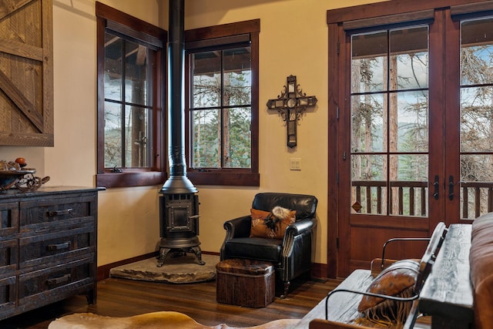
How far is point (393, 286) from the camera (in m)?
1.767
